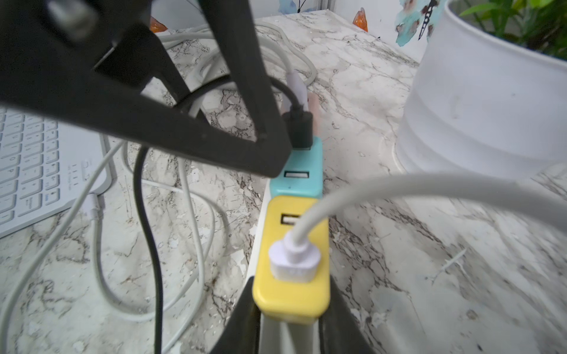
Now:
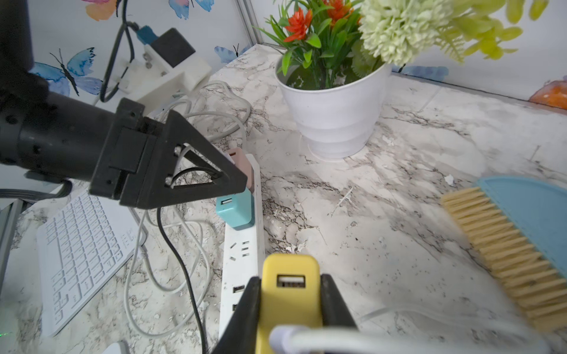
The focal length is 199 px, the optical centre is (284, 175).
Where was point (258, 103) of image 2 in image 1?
[324, 73]
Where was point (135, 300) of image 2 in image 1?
[51, 292]
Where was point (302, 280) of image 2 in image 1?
moved
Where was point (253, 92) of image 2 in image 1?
[318, 58]
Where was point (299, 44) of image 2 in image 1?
out of view
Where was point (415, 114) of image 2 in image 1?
[549, 179]
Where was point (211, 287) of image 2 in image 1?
[201, 329]
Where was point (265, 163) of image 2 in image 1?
[326, 152]
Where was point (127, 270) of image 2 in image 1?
[56, 226]
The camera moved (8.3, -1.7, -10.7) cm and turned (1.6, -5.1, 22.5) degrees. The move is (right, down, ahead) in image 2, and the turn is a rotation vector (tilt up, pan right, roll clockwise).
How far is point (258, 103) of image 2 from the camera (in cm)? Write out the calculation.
In image 1: (324, 73)
Lens distortion: small, but non-square pixels can throw off triangulation
Estimated depth ≈ 41.8 cm
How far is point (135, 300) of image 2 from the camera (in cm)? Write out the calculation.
In image 1: (51, 292)
Lens distortion: small, but non-square pixels can throw off triangulation
Estimated depth ≈ 24.8 cm
